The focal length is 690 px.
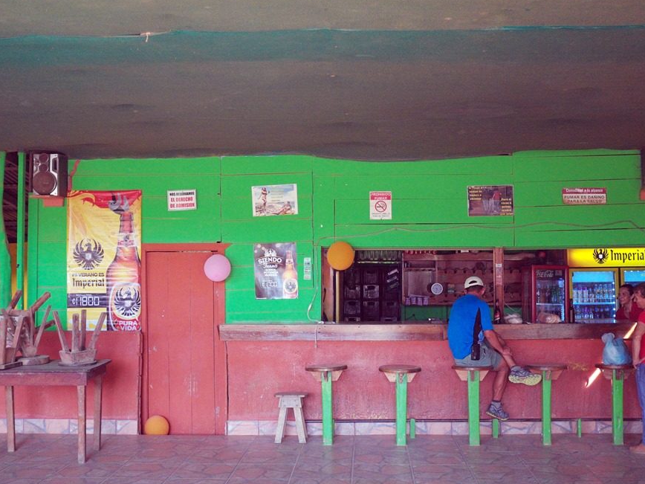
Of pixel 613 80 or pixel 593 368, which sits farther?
pixel 593 368

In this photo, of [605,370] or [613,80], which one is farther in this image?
[605,370]

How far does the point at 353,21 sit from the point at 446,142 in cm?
332

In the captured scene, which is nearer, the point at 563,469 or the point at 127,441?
the point at 563,469

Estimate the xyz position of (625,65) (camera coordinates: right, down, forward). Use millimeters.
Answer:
(2055, -1200, 4638)

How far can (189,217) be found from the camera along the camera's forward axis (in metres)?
7.68

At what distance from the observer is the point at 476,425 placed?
6807mm

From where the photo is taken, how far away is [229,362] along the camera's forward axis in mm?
7467

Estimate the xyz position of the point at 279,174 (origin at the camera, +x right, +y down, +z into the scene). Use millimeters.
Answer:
(-475, -752, 7650)

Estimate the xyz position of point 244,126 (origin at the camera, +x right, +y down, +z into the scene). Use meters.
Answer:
(-0.72, -1.07, 6.36)

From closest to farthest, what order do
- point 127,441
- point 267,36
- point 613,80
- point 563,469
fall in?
1. point 267,36
2. point 613,80
3. point 563,469
4. point 127,441

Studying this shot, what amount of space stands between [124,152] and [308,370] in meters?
3.07

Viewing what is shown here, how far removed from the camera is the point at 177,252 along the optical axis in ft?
25.1

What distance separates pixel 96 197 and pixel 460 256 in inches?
230

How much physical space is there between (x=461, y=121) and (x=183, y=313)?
3.64 meters

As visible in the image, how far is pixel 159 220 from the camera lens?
7.67 meters

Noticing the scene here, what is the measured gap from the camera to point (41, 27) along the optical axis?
13.0 ft

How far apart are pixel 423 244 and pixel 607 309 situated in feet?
15.6

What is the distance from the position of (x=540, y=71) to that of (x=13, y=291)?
7.55 m

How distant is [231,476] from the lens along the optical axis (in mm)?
5883

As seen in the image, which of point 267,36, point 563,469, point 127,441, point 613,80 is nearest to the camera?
point 267,36

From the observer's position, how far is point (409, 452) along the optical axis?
260 inches

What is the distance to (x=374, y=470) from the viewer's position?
5.97 meters
